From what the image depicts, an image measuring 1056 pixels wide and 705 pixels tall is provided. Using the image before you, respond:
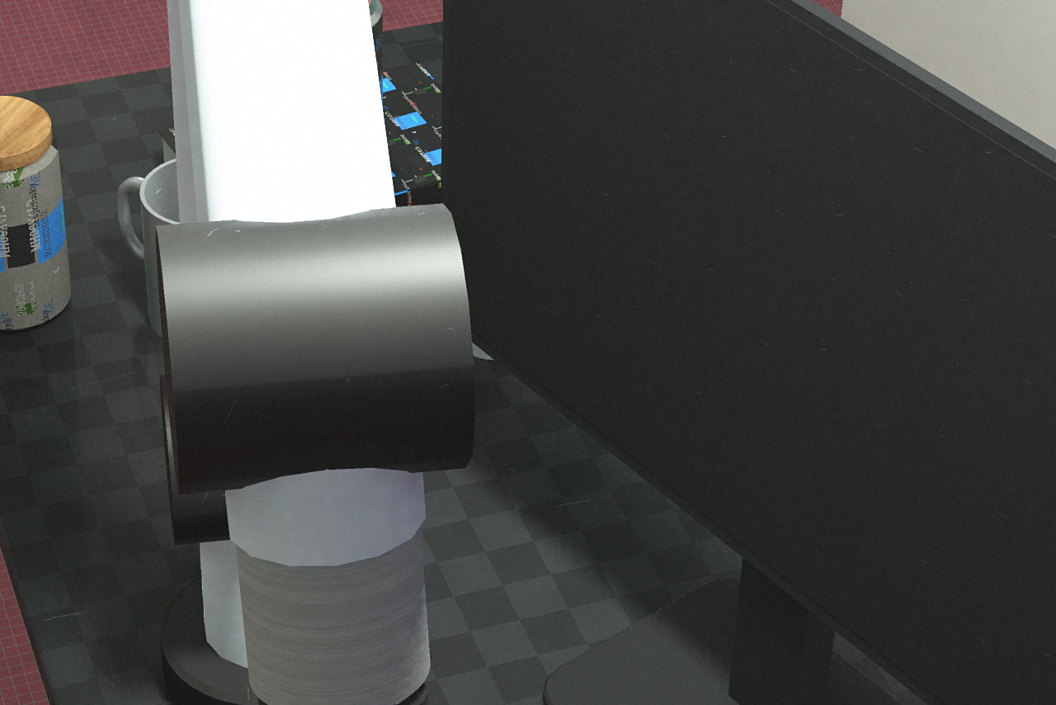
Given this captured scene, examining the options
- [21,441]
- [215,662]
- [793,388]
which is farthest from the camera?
[21,441]

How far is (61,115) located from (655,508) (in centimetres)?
62.3

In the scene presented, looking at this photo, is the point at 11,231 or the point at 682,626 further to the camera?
the point at 11,231

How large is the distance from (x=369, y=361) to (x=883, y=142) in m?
0.466

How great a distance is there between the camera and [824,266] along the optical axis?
144.5 cm

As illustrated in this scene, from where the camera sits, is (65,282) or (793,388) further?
(65,282)

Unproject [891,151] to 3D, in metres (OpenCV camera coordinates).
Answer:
(0.177, -0.098, 1.368)

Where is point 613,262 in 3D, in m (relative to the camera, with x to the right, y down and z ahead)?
(0.048, -0.051, 1.597)

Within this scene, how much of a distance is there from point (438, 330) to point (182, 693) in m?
0.747

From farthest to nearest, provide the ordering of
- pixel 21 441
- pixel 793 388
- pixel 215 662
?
pixel 21 441
pixel 215 662
pixel 793 388

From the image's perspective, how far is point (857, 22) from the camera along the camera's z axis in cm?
242.5

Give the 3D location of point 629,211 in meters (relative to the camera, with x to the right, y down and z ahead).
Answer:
(0.056, -0.078, 1.565)

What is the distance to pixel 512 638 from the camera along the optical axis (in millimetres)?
1747

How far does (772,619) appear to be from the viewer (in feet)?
5.348

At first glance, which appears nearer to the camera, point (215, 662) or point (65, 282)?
point (215, 662)

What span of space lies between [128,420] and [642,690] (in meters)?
0.422

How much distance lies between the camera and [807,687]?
1643 mm

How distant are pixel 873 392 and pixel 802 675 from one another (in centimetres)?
24.4

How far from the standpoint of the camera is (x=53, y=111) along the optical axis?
2181mm

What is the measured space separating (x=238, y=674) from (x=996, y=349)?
0.536 metres

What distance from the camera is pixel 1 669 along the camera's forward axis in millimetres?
2948

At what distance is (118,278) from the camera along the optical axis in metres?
2.018

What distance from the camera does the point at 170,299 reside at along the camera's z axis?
972 mm
